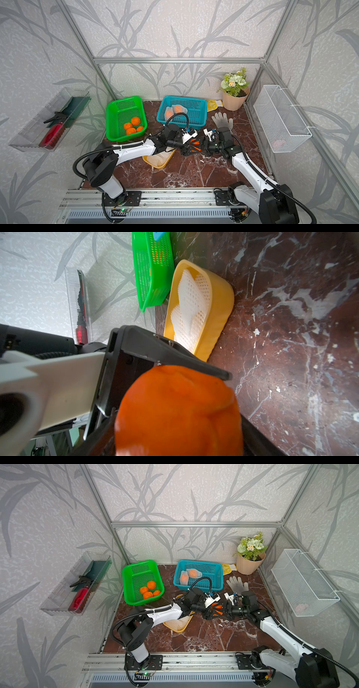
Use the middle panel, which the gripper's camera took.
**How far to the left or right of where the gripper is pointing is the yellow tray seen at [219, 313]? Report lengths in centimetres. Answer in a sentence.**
The left/right gap between the gripper fingers and the yellow tray seen at [219, 313] measures 7.3 cm to the right.

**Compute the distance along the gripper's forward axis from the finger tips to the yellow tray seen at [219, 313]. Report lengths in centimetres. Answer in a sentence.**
The forward offset of the yellow tray seen at [219, 313] from the gripper's fingertips along the tool axis is 15.2 cm.

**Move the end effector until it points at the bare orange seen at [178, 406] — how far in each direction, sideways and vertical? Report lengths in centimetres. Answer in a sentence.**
Centering the claw on the bare orange seen at [178, 406] means moving it 0.1 cm to the right and 3.5 cm up.

